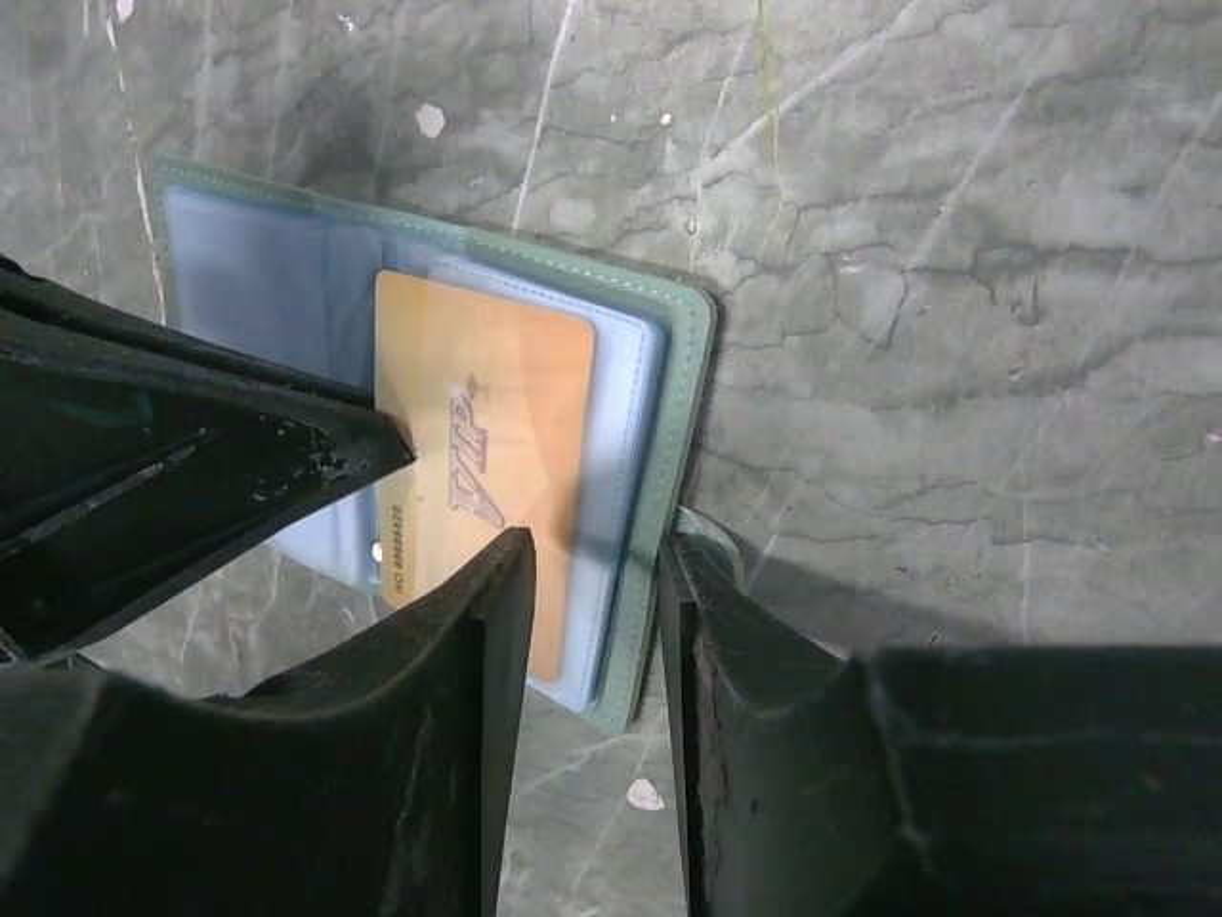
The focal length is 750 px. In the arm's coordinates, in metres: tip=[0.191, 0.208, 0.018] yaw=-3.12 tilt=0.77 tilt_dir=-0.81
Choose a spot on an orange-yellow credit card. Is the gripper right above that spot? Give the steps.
Orange-yellow credit card: at (482, 381)
Going straight down, the gripper lands at: (613, 535)
Error right in the picture ≈ -0.031 m
Error up in the picture ≈ 0.028 m
Picture right, in the arm's axes = (cos(yaw), sin(yaw)) = (cos(-3.12), sin(-3.12)) = (-1.000, -0.022)
Picture up, in the arm's axes = (-sin(yaw), cos(yaw)) = (0.022, -1.000)
Move = error right · picture right + error up · picture up = -0.031 · (-1.000, -0.022) + 0.028 · (0.022, -1.000) = (0.032, -0.027) m
New position = tip + move = (0.191, 0.208) + (0.032, -0.027) = (0.223, 0.181) m
Distance to move = √(0.032² + (-0.027)²) = 0.042 m
Lined up (within 0.02 m)? 0.042 ≥ 0.02, so no
